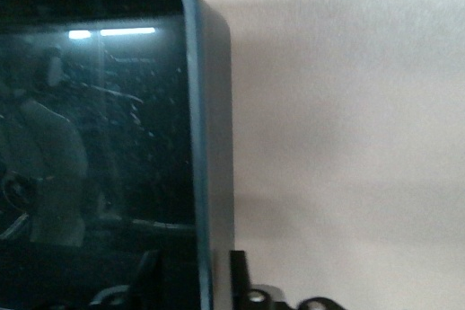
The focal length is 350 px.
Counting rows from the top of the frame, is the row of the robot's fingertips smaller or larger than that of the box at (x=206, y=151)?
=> larger
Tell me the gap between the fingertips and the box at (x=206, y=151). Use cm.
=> 8.5 cm
